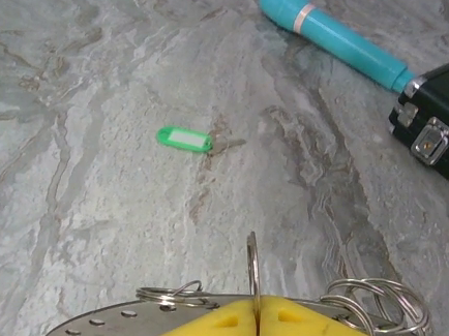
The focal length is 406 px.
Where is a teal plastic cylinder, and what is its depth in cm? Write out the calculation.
Pixel: (334, 30)
Endpoints: (326, 51), (344, 24)
Size in pixels = √((344 − 326)² + (51 − 24)²) = 32 px
Physical size ≈ 3.6 cm
Depth = focal length × physical size ÷ size in pixels = 406 × 3.6 ÷ 32 = 45.7 cm
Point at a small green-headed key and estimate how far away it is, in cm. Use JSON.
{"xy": [183, 138], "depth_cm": 34.9}
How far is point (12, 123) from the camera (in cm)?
33.1
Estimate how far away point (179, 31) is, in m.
0.471
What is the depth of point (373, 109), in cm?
43.0
